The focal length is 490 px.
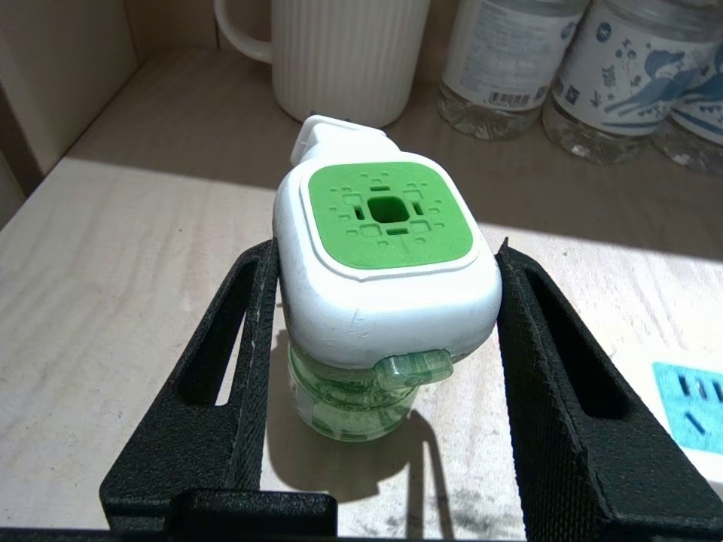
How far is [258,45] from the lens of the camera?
30.3 cm

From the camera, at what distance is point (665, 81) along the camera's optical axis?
27.0 centimetres

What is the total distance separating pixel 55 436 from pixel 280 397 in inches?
3.10

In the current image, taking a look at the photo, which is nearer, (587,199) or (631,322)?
(631,322)

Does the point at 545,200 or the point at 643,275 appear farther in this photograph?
the point at 545,200

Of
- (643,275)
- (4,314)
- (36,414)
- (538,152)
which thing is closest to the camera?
(36,414)

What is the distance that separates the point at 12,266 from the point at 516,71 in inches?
10.82

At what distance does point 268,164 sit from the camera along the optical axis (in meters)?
0.28

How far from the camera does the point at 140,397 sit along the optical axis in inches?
7.02

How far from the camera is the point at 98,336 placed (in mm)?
192

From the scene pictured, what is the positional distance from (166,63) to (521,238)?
0.27m

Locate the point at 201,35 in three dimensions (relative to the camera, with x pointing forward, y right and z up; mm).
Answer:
(353, -116, 171)

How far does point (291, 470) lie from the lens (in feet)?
0.56

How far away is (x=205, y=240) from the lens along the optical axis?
0.767ft

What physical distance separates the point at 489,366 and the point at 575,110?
182 millimetres

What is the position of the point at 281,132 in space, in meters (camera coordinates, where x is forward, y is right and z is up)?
(0.299, -0.049, 0.084)

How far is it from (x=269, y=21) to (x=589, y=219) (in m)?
0.23

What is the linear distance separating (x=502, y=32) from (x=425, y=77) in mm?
97

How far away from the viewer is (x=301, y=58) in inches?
10.95

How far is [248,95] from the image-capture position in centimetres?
32.3

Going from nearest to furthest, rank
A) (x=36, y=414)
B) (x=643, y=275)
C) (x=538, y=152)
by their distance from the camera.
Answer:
1. (x=36, y=414)
2. (x=643, y=275)
3. (x=538, y=152)

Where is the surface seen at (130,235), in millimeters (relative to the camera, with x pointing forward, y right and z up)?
(230, -110, 17)
